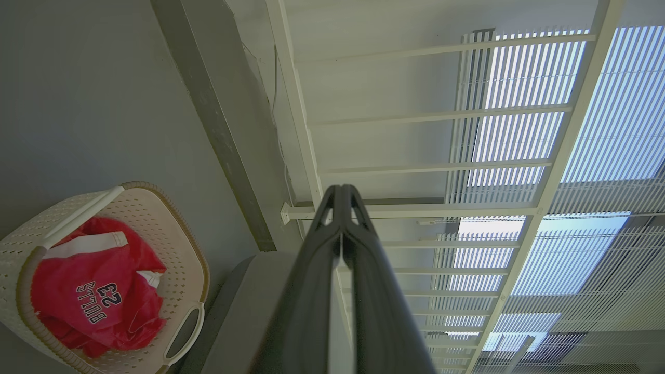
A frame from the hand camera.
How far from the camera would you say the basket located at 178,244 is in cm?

The z-distance from the camera to the basket located at 178,244 is 47.9 centimeters.

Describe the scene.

The view is tilted, with a dark gripper pointing in from the bottom edge. At the lower left, a pale plastic basket with handles holds red clothing with lettering on it. A white railing runs along the right side, with bright windows covered by slatted blinds beyond it.

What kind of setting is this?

Indoors, beside a railing and large windows.

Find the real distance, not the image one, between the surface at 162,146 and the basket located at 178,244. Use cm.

The estimated distance from the basket located at 178,244 to the surface at 162,146 is 24.6 centimeters.

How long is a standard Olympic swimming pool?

An Olympic swimming pool is 50 metres long.

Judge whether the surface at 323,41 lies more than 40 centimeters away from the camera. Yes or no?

Yes

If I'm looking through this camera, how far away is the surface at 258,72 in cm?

In camera coordinates, the surface at 258,72 has a depth of 93.6 centimeters.

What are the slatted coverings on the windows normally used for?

Blinds are used to control light and give privacy.

